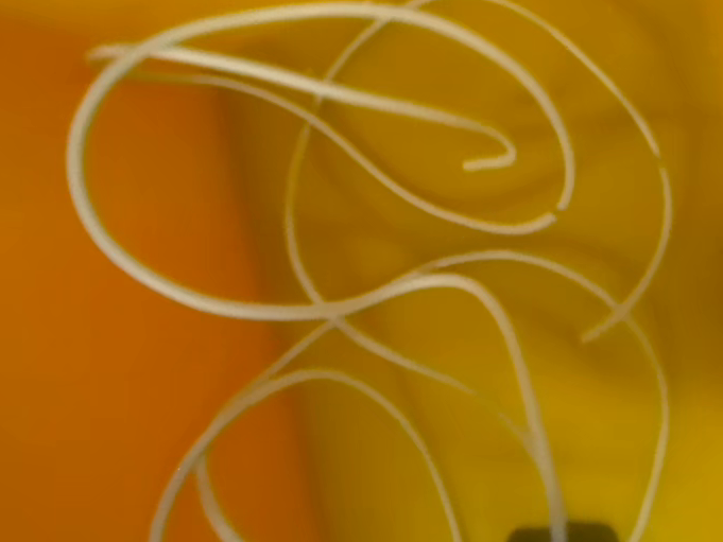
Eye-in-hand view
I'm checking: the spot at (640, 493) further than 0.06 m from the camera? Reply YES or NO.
YES.

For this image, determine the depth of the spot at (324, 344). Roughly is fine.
0.15 m.

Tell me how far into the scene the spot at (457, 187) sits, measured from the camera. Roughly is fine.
0.13 m.

